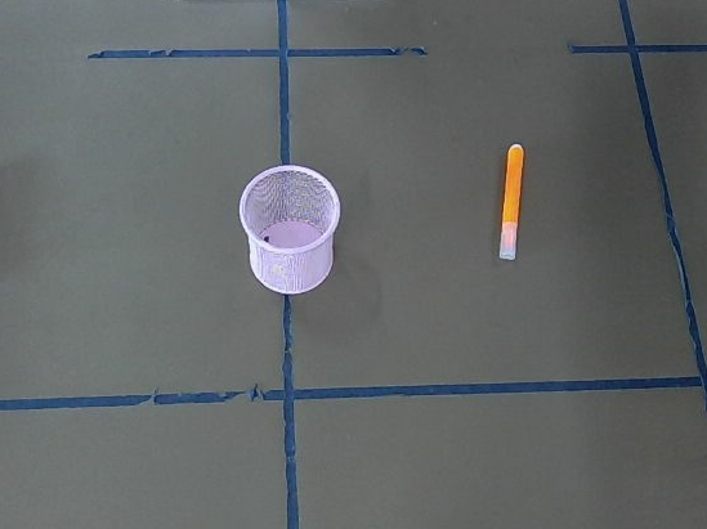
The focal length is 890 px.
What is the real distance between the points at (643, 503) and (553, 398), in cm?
12.3
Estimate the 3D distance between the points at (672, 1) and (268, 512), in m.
0.757
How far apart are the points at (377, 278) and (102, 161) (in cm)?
31.4
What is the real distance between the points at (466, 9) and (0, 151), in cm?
54.0
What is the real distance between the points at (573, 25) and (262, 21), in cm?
35.9
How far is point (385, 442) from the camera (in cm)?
81.6
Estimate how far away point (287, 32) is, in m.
1.009
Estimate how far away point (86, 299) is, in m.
0.870
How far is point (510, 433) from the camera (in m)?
0.828
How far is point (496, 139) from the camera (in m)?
0.963
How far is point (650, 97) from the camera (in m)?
0.996
